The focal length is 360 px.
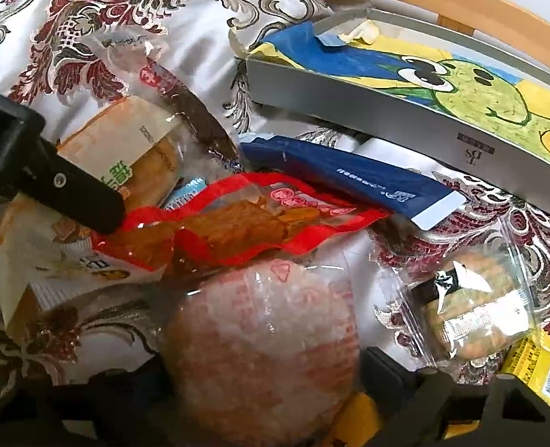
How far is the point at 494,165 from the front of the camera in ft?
0.594

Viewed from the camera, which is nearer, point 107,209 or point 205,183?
point 107,209

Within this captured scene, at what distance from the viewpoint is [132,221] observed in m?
0.143

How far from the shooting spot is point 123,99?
0.163m

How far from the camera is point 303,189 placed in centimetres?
18.1

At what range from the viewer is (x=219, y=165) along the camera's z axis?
18.5 centimetres

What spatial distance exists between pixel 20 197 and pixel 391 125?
0.658 feet

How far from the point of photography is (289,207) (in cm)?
16.3

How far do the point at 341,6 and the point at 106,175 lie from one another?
362 mm

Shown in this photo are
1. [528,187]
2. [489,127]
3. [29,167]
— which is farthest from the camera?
[489,127]

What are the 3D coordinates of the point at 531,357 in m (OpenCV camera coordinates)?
(0.125, 0.060, 0.131)

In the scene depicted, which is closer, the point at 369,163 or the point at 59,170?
the point at 59,170

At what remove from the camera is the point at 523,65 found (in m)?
0.308

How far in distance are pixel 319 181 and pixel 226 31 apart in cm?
18.3

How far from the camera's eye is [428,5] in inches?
13.48

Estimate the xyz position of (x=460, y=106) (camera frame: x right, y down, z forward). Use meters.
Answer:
(0.156, -0.104, 0.264)

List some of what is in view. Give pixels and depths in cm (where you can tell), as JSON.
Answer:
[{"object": "tray", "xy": [363, 99], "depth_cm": 20.4}, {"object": "red packet", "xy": [243, 229], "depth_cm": 13.8}, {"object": "round pink-wrapped cake", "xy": [262, 345], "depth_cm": 10.7}, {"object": "clear-wrapped cookie", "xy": [469, 315]}]

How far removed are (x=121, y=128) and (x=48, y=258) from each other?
0.227 feet
